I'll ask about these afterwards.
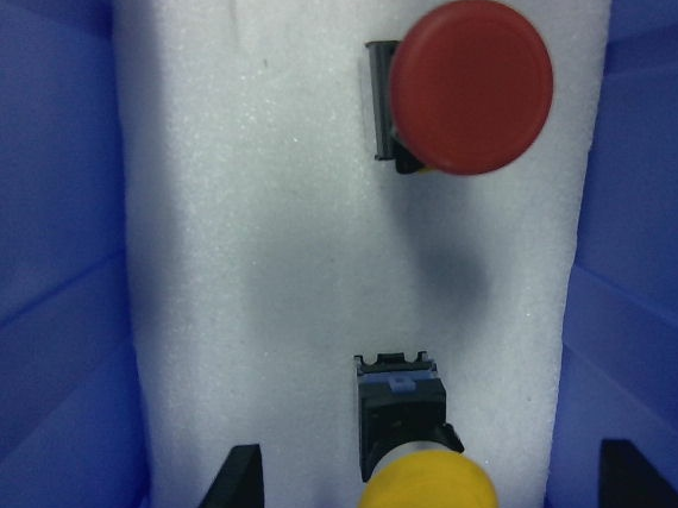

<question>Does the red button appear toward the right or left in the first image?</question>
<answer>right</answer>
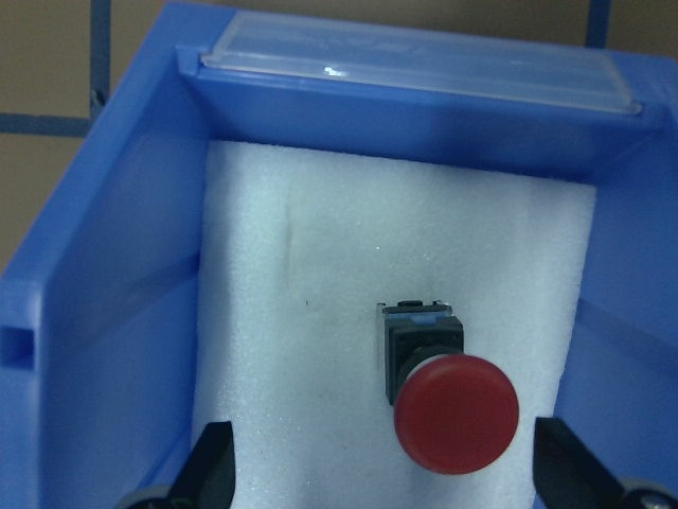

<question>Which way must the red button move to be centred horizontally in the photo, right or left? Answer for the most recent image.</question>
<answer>left</answer>
